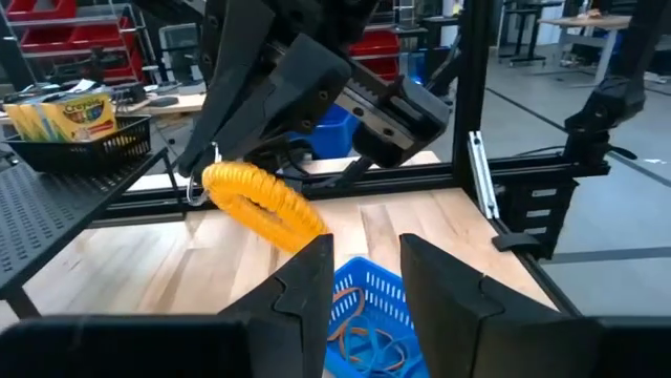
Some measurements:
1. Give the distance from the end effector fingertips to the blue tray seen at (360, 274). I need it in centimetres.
about 28.9 cm
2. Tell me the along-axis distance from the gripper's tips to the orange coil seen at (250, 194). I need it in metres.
about 0.016 m
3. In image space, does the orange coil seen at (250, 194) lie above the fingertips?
yes
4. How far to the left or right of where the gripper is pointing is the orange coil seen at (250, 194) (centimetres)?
left 4.1 cm
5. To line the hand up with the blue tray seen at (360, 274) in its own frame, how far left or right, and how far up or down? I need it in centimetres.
right 1.4 cm, down 16.5 cm
